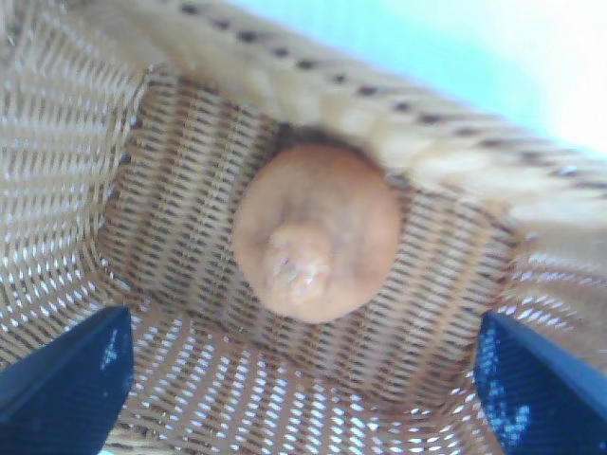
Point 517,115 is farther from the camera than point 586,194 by seven centimetres.
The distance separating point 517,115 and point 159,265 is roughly twenty-one centimetres.
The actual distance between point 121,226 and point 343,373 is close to fifteen centimetres.
